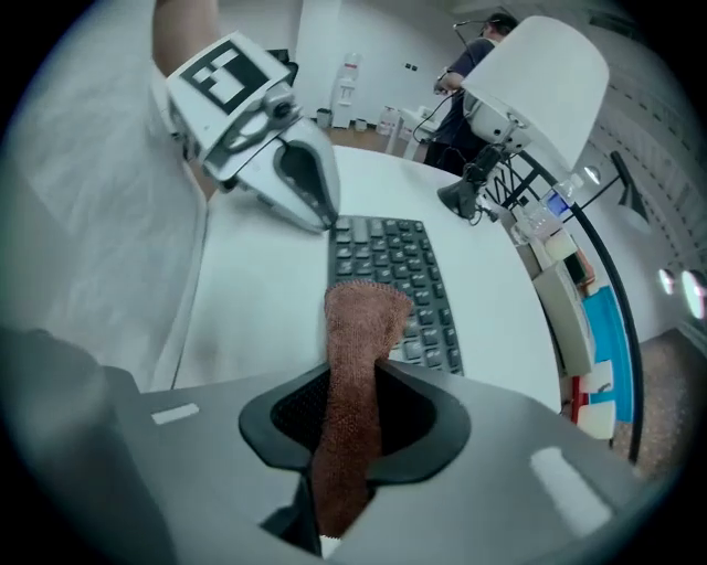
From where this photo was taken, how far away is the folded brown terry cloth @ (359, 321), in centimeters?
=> ~10.6 centimeters.
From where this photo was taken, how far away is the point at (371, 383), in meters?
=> ~0.086 meters.
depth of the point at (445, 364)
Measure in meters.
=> ~0.131 meters.
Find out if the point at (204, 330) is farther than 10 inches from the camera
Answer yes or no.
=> No.
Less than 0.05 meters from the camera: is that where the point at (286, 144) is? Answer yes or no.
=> No.
